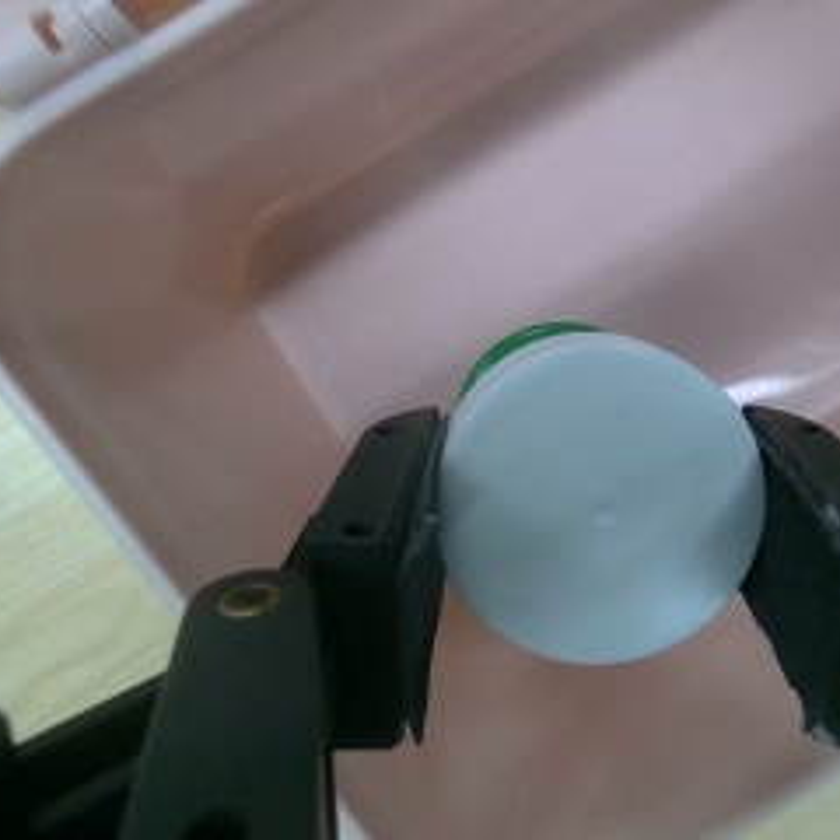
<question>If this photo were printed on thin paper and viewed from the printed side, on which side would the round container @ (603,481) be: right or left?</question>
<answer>Right</answer>
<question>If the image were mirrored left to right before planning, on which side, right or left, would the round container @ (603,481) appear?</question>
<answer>Left</answer>
